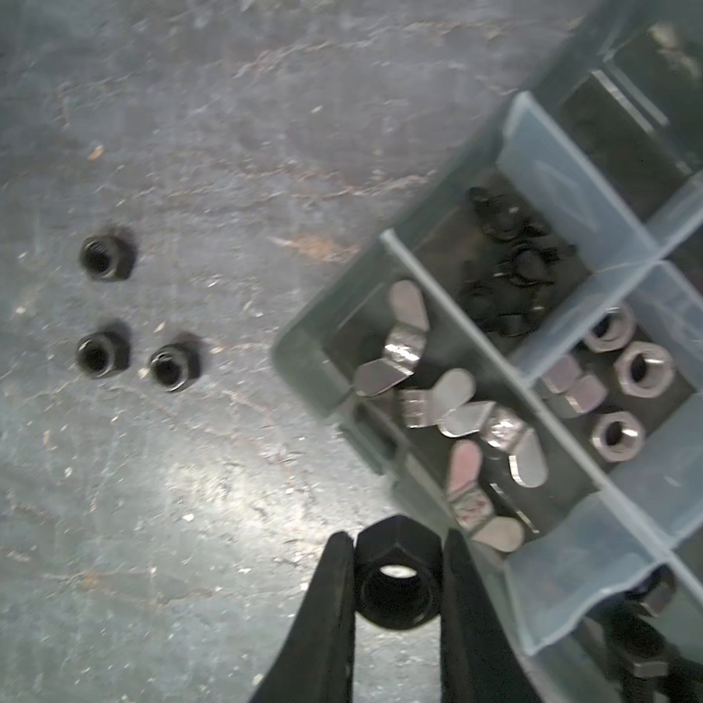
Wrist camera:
**If the arm must approach the silver nut near column 644, row 364 from the side without crossing over the black nut near column 398, row 552 in the image, should it come from the left or right?**
Right

**Using a camera frame where z increases straight out from the lens, is the z value of the black nut near column 398, row 552 larger than that of the silver nut near column 644, row 364?**
No

**Is the silver nut near column 644, row 364 lost if only the right half of the frame is kept?**
No

**A helper must lay a rope straight from the camera to one object. Which requires the shortest rope, the silver nut near column 644, row 364 or the black nut near column 398, row 552?**
The black nut

